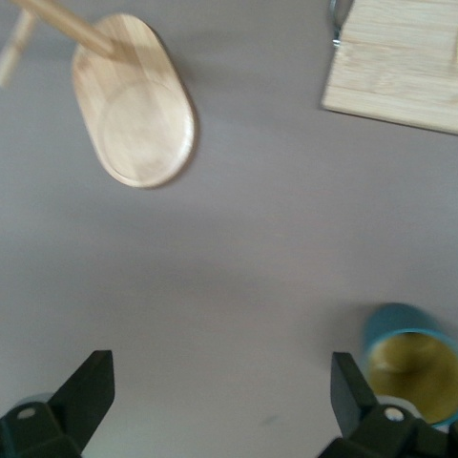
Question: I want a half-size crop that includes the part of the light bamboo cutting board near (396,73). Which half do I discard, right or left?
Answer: left

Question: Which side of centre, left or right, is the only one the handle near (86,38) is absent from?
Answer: right

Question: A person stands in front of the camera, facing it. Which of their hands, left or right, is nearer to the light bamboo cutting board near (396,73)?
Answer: left

